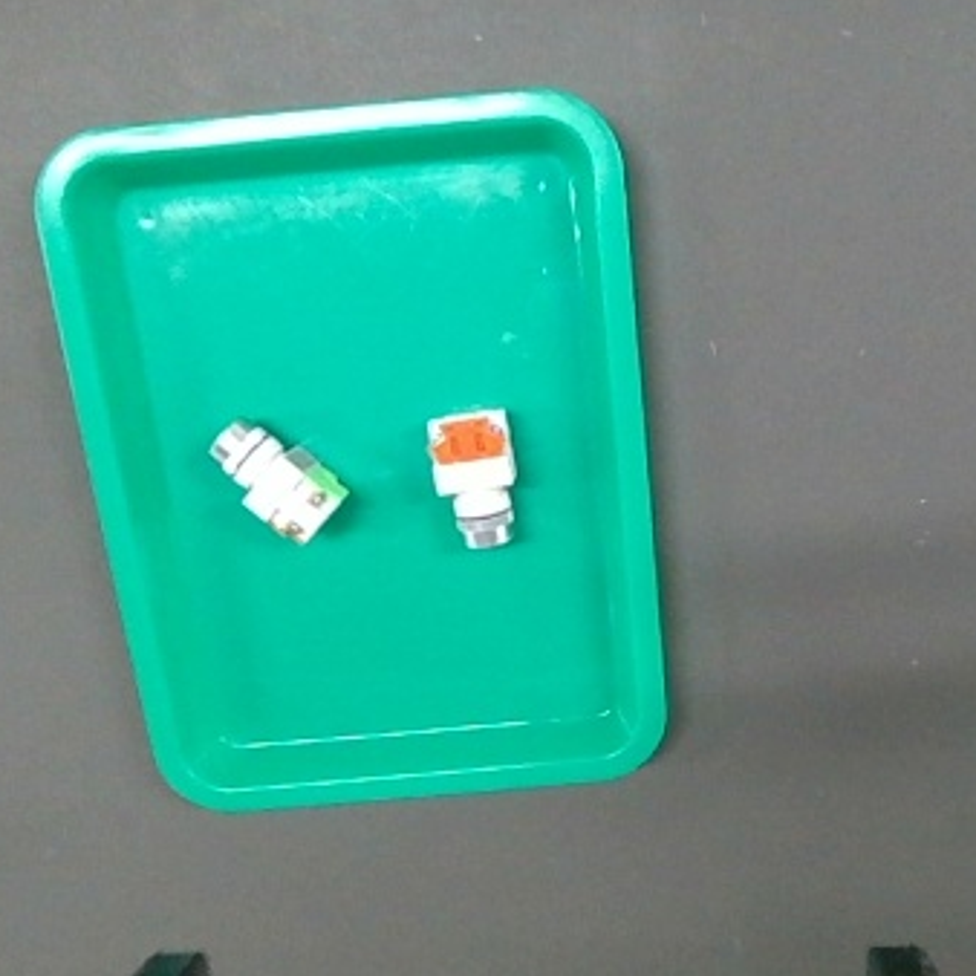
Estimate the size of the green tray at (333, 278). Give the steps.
Actual span ~ 32.9 cm
Opposite edges: (323, 112), (385, 796)
Span in the image = sqrt((385 - 323)**2 + (796 - 112)**2) = 687 px
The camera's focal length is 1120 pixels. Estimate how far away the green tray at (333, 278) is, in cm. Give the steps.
Depth = focal length * actual span / span in the image = 1120 * 32.9 / 687 = 53.6 cm
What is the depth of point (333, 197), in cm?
52.2
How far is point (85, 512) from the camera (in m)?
0.56
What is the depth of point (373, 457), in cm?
55.8
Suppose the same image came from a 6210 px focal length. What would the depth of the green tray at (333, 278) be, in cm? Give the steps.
Depth = focal length * actual span / span in the image = 6210 * 32.9 / 687 = 297.4 cm
